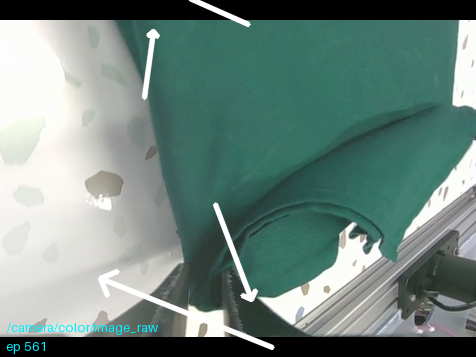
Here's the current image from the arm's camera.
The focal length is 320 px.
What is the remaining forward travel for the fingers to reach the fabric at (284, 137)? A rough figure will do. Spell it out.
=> Six centimetres
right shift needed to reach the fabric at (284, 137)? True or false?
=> True
